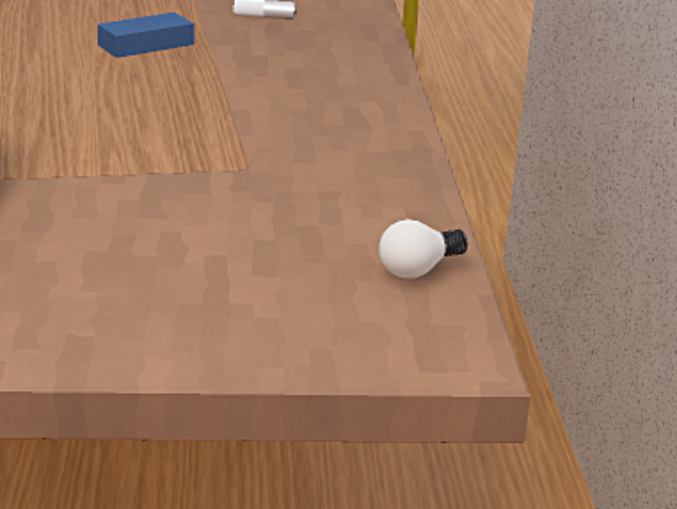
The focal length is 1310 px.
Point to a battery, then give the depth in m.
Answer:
[265,9], 1.082 m

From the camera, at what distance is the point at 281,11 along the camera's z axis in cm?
108.2

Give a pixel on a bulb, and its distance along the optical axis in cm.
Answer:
(418, 248), 69.0 cm

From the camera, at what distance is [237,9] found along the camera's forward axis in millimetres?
1084

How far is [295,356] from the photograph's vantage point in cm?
63.5

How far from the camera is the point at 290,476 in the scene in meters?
1.61
